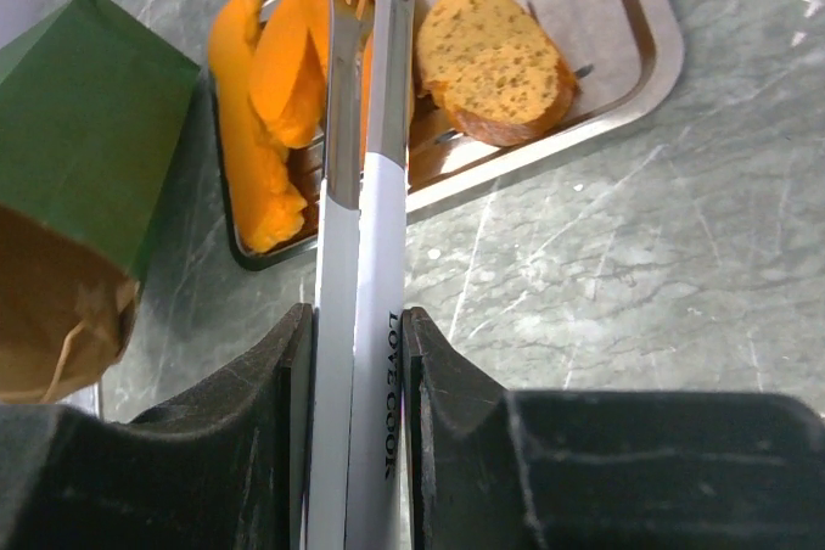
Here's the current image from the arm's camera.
To drag the tray @ x=598, y=5 across to the bag @ x=13, y=172, does it go up or down in the image?
Answer:
Down.
Does the bread @ x=497, y=78 come in wider than 42 millimeters?
Answer:
Yes.
In this image, would the bag @ x=13, y=172 be right or left of the tray @ x=598, y=5?
Answer:
Left.
in this photo, which way does the bag @ x=13, y=172 have to slide to end up at the bread @ x=497, y=78: right or left?
Answer:
Right.
Is the bag @ x=13, y=172 located up or down from the bread @ x=497, y=78, as seen in the picture?
Answer:
Down.
